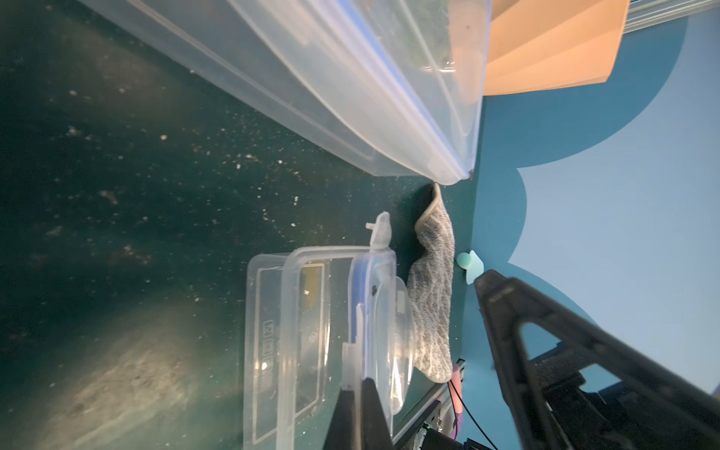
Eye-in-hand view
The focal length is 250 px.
**Question:** which one is more distant the point at <444, 249> or the small box near <268, 351>
Reply in plain English.
**Answer:** Ranking the point at <444, 249> and the small box near <268, 351> by depth, the farther comes out as the point at <444, 249>.

**Question:** Checking: how far is the point at <598, 278> from my camera right now? Answer in inches. Reply in plain English.
**Answer:** Along the camera's viewing axis, the point at <598, 278> is 19.7 inches out.

**Question:** What's the range from the camera to the point at <410, 123>? Answer in inches. Reply in plain English.
**Answer:** Along the camera's viewing axis, the point at <410, 123> is 4.5 inches out.

**Question:** distance camera the point at <141, 336>
Answer in inches. Reply in plain English.
**Answer:** In this image, the depth of the point at <141, 336> is roughly 4.2 inches.

**Question:** Which sits further from the lens, the point at <99, 243> or the point at <445, 221>? Reply in plain English.
**Answer:** Of the point at <445, 221> and the point at <99, 243>, the one with the larger depth is the point at <445, 221>.

**Question:** What is the depth value of the point at <542, 31>? Answer in inches. Reply in plain English.
**Answer:** By my estimate, the point at <542, 31> is 11.1 inches from the camera.

